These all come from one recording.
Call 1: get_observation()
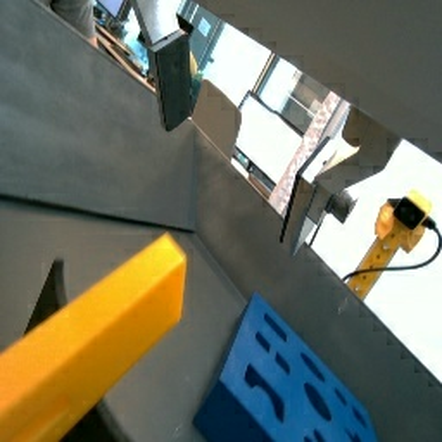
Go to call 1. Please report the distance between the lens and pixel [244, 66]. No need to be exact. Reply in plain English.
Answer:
The depth is 4983 mm.
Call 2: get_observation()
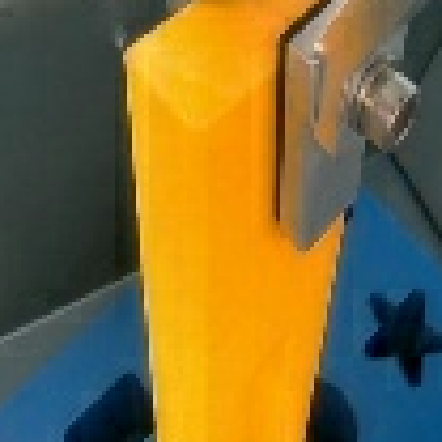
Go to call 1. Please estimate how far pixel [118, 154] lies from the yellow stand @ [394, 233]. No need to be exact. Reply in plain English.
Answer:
That's roughly 522 mm.
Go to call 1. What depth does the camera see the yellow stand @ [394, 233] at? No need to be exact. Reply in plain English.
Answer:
That's 515 mm.
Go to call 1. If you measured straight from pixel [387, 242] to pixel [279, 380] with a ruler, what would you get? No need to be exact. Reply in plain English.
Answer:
I'd say 343 mm.
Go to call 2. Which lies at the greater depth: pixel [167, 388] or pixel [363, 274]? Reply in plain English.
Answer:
My answer is pixel [363, 274].
